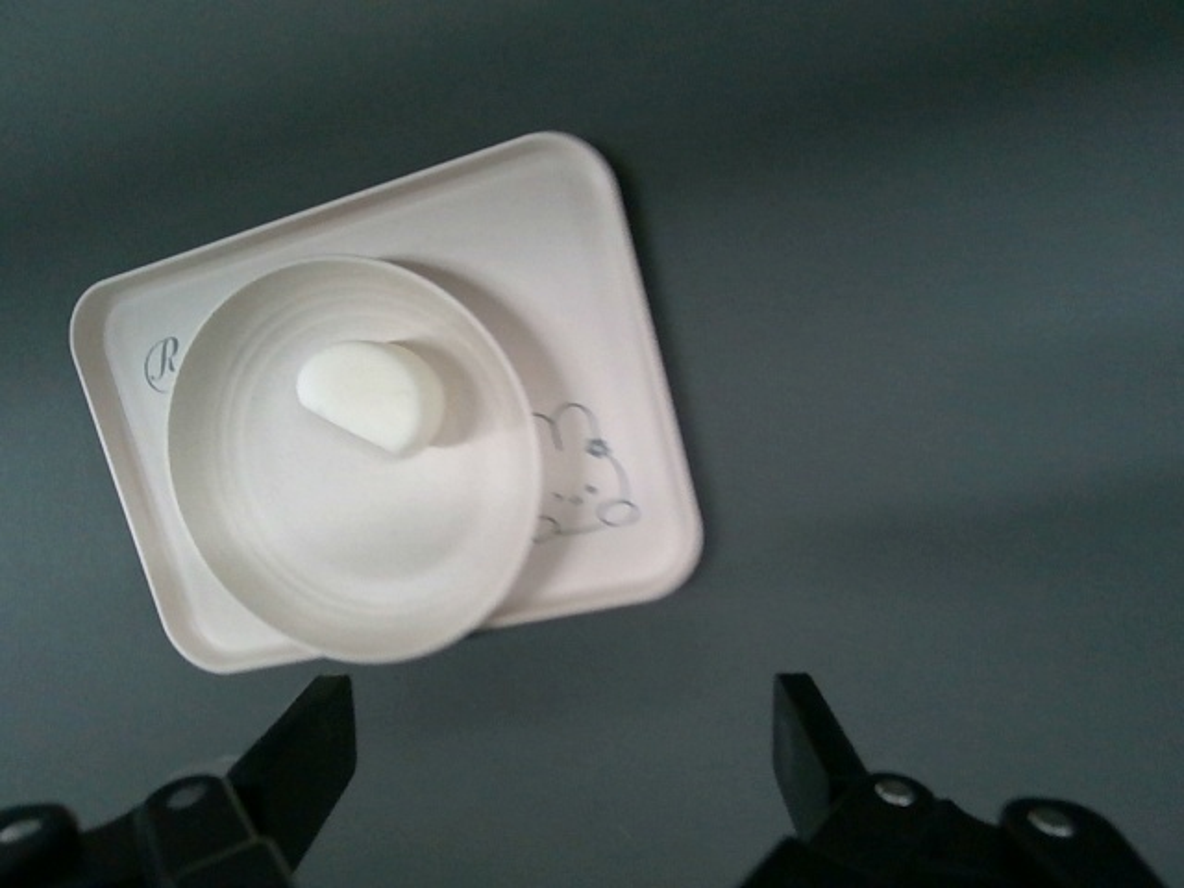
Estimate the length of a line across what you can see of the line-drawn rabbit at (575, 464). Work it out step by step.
Physical size ≈ 6.2 cm
Edge pixels: (564, 404), (588, 531)
Apparent size = √((588 - 564)² + (531 - 404)²) = 129 px
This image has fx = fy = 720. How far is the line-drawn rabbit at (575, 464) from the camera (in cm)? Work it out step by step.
Distance = focal length · physical size / apparent size = 720 · 6.2 / 129 = 34.6 cm
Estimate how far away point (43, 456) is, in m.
0.40
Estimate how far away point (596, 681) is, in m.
0.36
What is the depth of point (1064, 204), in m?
0.29
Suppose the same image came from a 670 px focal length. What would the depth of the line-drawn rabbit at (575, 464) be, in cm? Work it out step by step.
Distance = focal length · physical size / apparent size = 670 · 6.2 / 129 = 32.2 cm
